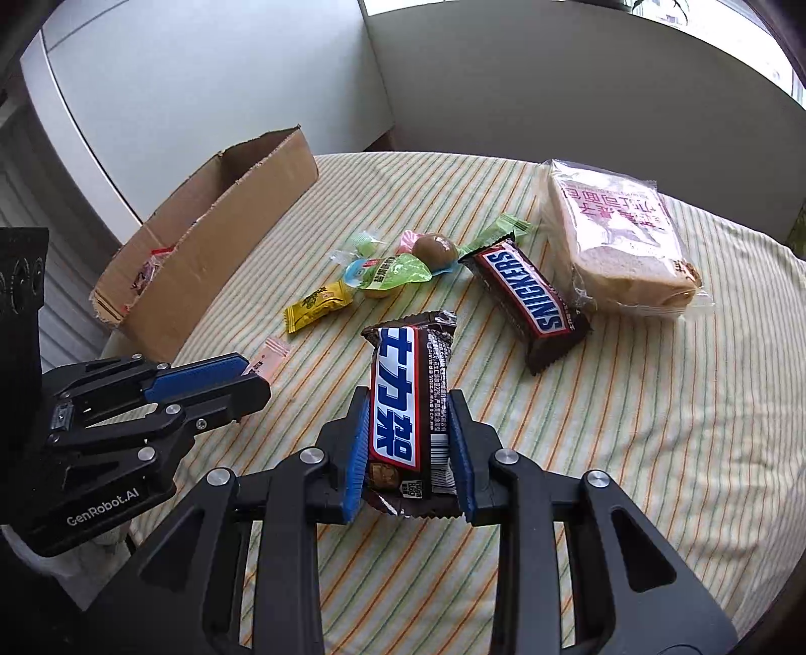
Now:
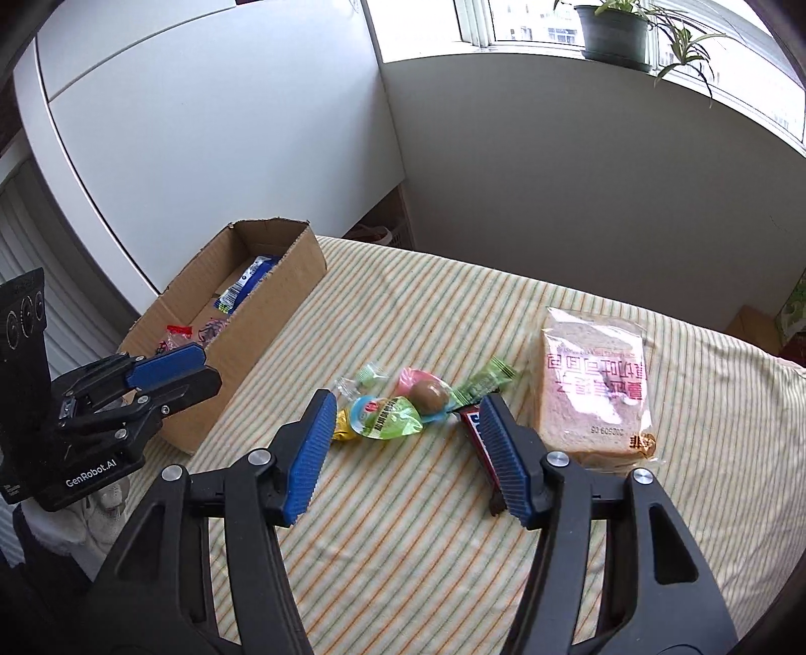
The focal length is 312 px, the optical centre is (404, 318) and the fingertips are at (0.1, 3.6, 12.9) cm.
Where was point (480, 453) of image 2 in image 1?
[504, 305]
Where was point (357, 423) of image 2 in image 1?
[354, 281]
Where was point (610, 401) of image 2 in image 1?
[641, 230]
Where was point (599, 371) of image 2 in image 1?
[620, 204]
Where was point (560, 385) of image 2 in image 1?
[583, 212]
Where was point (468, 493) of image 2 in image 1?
[496, 351]
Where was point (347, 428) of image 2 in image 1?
[343, 294]
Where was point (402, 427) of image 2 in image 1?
[407, 276]
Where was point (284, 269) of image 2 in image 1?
[272, 164]
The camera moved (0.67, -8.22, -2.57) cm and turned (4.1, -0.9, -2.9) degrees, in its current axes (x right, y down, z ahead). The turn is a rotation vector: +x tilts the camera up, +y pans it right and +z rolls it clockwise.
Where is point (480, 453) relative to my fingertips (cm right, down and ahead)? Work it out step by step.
Same point in image 1: (504, 305)
Lens distortion: too large to triangulate
Estimated depth ≈ 17.9 cm
Right of the camera ≈ 4.7 cm
Down from the camera ≈ 8.5 cm
From the fingertips = (right, down, depth) - fingertips = (4.7, 8.5, 17.9) - (0.1, 3.6, 12.9) = (4.6, 4.9, 5.0) cm
If I closed now, would that point be between the fingertips? no
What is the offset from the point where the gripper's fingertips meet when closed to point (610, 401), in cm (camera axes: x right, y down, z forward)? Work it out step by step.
Same point in image 1: (641, 230)
Lens distortion: too large to triangulate
Estimated depth ≈ 15.3 cm
Right of the camera ≈ 12.4 cm
Down from the camera ≈ 5.0 cm
From the fingertips = (right, down, depth) - fingertips = (12.4, 5.0, 15.3) - (0.1, 3.6, 12.9) = (12.3, 1.4, 2.4) cm
If I closed now, would that point be between the fingertips? no
